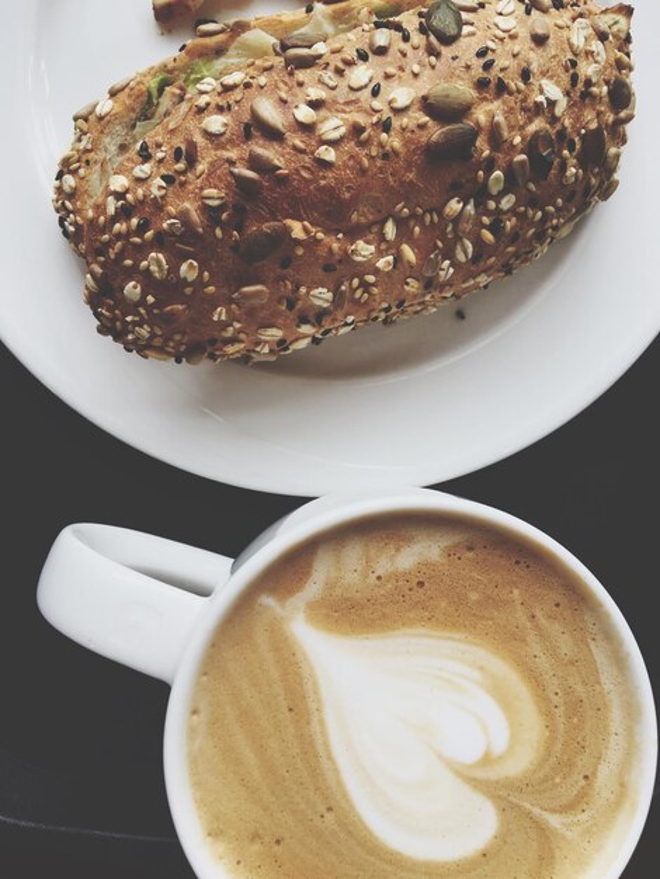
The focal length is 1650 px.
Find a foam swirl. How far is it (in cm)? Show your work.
Location: (417, 732)
Edges: (302, 617), (482, 847)
Size in pixels = sqrt((482 - 302)^2 + (847 - 617)^2) = 292 px
Actual size: about 6.0 cm
Depth = focal length * actual size / size in pixels = 1650 * 6.0 / 292 = 33.9 cm
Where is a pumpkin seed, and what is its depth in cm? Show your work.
Location: (452, 142)
Edges: (427, 150), (478, 132)
Size in pixels = sqrt((478 - 427)^2 + (150 - 132)^2) = 54 px
Actual size: about 1.1 cm
Depth = focal length * actual size / size in pixels = 1650 * 1.1 / 54 = 33.6 cm
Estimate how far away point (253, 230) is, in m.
0.353
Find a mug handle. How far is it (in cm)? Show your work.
Location: (128, 593)
Edges: (41, 576), (201, 608)
Size in pixels = sqrt((201 - 41)^2 + (608 - 576)^2) = 163 px
Actual size: about 3.2 cm
Depth = focal length * actual size / size in pixels = 1650 * 3.2 / 163 = 32.4 cm
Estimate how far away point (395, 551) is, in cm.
33.7
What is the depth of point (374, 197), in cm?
35.4
